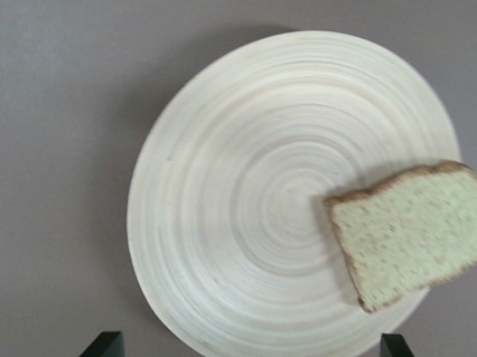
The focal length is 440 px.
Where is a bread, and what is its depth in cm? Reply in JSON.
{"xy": [413, 232], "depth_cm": 40.2}
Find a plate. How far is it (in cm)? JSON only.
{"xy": [301, 118], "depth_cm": 37.5}
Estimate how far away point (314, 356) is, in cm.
41.9
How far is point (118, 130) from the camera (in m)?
0.346
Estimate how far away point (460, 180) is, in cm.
39.1
